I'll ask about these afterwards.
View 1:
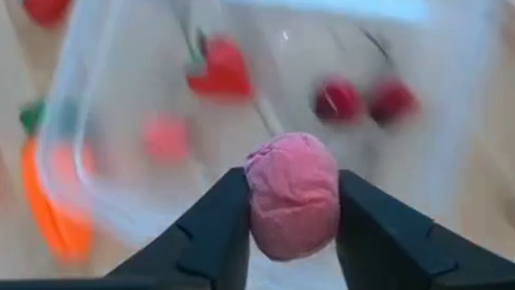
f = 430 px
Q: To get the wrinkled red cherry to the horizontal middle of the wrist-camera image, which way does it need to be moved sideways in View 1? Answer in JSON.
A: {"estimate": "left"}
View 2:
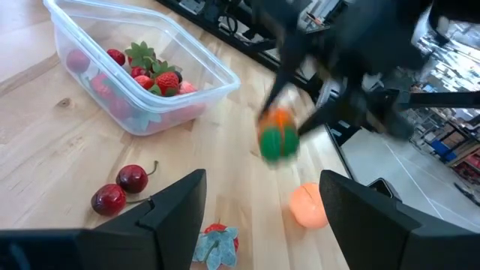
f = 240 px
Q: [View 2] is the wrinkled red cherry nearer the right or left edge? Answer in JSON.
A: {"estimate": "left"}
